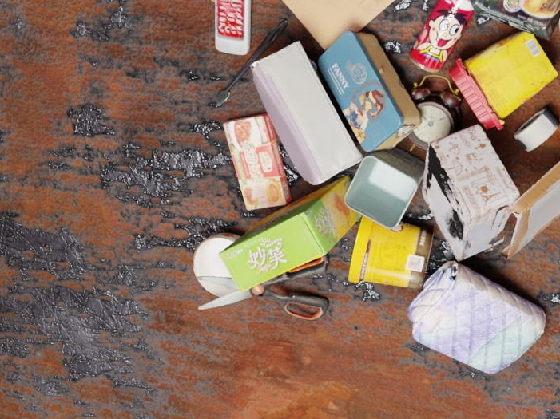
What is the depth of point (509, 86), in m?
0.972
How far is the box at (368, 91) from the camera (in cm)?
107.7
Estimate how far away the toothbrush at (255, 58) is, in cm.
116.5
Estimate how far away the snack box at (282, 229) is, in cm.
112.0
